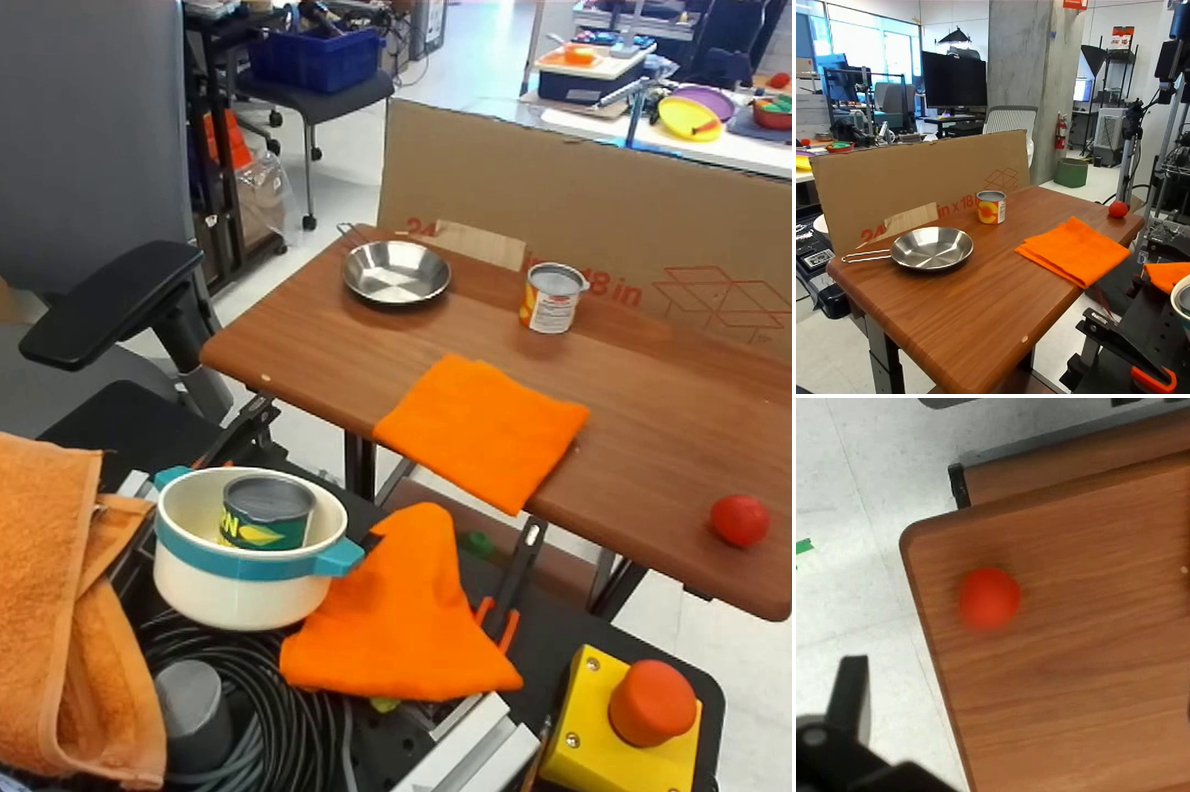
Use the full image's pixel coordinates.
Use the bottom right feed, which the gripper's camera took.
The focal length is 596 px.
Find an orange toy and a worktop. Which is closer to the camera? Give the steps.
Orange toy: pixel (989, 598), depth ≈ 39.7 cm
Worktop: pixel (1090, 659), depth ≈ 45.0 cm
Depths: 39.7 < 45.0
Closer: orange toy
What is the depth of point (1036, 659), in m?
0.450
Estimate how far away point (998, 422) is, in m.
1.079
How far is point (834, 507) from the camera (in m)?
1.137
